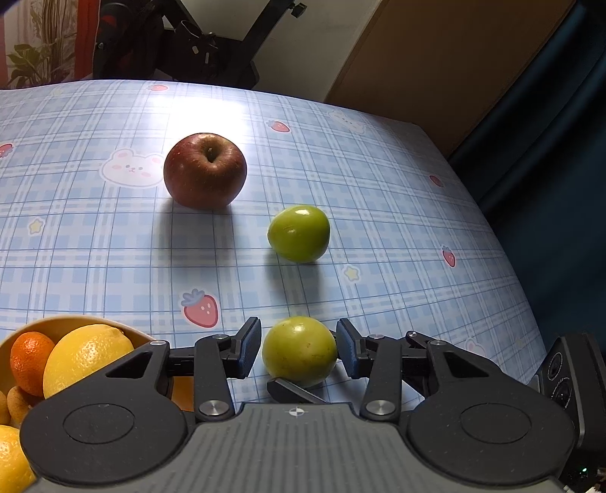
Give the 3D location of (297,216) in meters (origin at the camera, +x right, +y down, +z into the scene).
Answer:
(0.000, -0.030, 0.209)

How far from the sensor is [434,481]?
0.04 metres

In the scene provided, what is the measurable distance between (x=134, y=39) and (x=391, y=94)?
925 mm

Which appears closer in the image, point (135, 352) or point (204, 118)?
point (135, 352)

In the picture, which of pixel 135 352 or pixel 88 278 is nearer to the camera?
pixel 135 352

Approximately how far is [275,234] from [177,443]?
18.0 centimetres

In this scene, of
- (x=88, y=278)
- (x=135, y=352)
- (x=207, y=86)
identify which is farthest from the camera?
(x=207, y=86)

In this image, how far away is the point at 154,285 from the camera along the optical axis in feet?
0.60

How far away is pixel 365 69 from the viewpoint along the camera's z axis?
469 mm

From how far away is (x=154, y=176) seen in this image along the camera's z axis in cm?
22.8

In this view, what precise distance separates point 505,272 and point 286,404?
47.2cm

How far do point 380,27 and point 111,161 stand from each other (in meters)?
0.51

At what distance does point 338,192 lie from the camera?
1.002 feet

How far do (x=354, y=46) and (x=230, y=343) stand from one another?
1.908 ft

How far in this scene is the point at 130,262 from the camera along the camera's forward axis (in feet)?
0.60

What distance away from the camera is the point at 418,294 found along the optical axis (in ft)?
0.89

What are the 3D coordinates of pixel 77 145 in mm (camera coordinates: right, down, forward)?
(-229, -115, 209)

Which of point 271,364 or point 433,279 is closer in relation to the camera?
point 271,364

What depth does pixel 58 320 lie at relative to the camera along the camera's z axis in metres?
0.12

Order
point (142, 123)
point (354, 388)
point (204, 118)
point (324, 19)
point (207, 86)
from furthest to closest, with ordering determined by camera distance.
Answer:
point (324, 19)
point (207, 86)
point (204, 118)
point (142, 123)
point (354, 388)

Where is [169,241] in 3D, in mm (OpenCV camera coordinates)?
(-100, -12, 205)

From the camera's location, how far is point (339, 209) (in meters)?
0.29

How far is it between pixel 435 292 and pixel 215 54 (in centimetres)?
89.3
